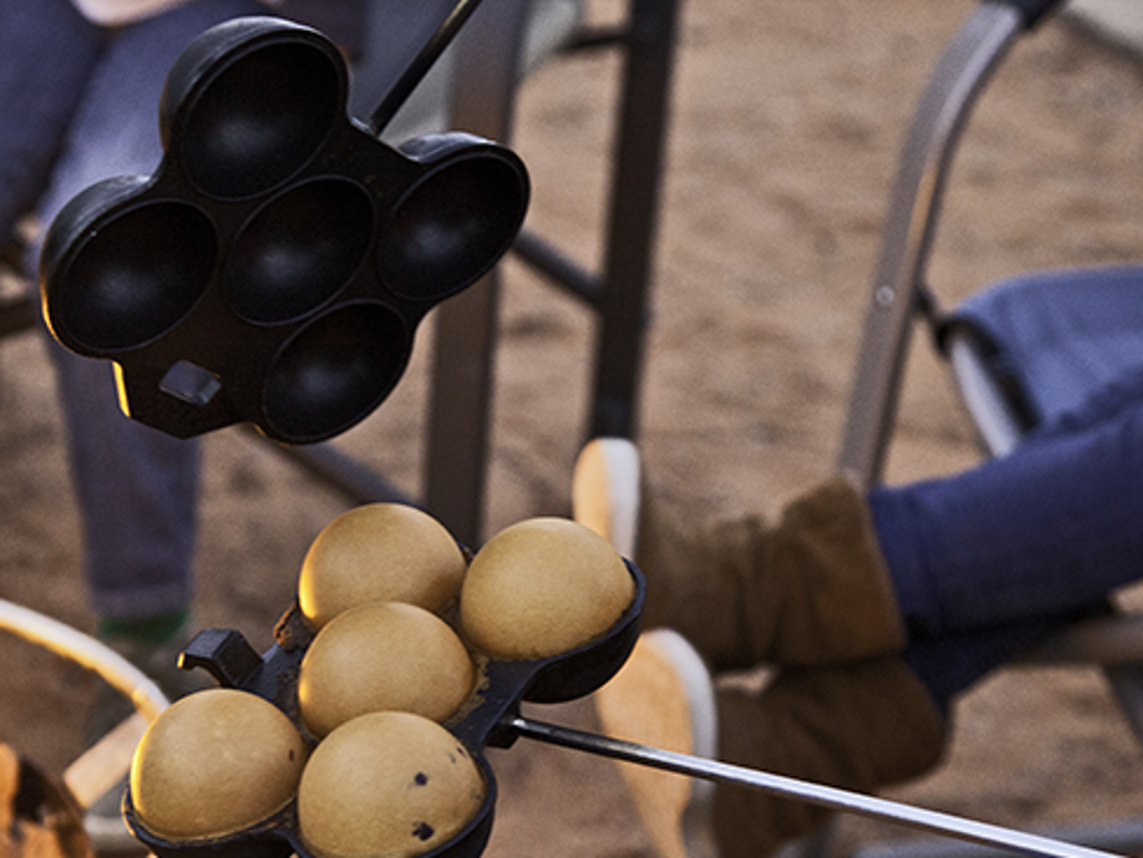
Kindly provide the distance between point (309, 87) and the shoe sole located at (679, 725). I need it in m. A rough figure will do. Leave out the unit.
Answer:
0.6
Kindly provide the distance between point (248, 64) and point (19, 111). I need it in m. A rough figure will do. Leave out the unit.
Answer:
0.9
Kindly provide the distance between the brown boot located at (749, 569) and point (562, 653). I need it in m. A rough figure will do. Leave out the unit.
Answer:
0.6
